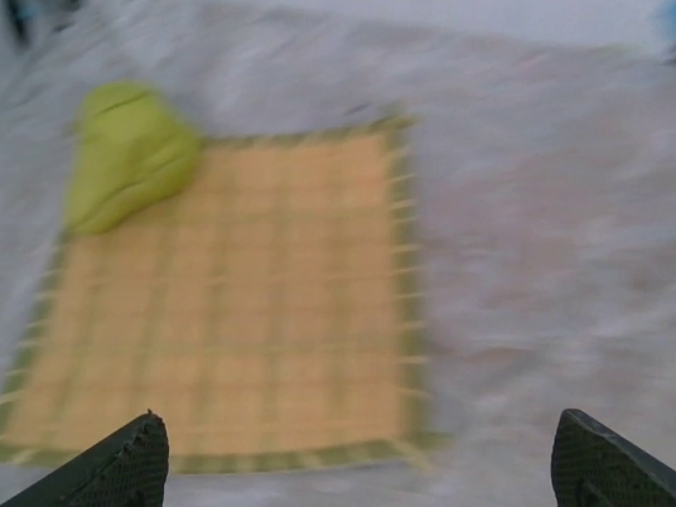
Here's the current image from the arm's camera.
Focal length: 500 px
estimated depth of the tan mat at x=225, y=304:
11.0in.
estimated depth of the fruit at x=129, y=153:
10.5in.
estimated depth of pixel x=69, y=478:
2.7in.
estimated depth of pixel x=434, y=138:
13.6in.
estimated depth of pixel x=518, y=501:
8.9in.
